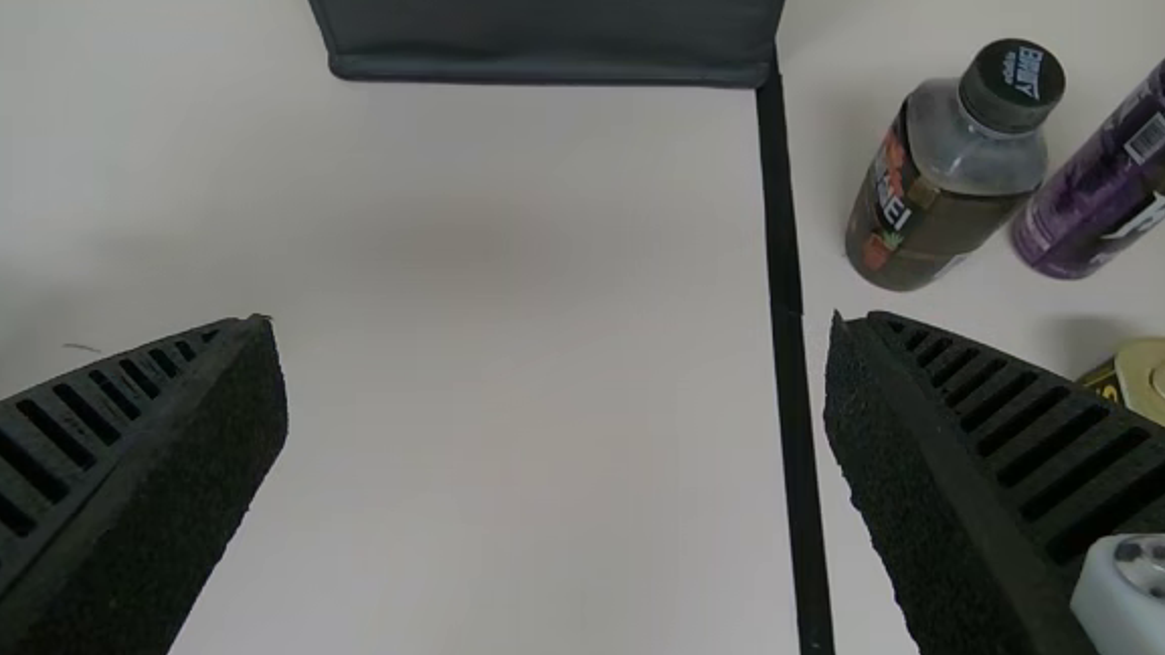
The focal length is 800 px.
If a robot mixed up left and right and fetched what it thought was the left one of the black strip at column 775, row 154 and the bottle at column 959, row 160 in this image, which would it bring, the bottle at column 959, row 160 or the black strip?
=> the bottle
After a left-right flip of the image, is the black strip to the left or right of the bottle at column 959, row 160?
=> right
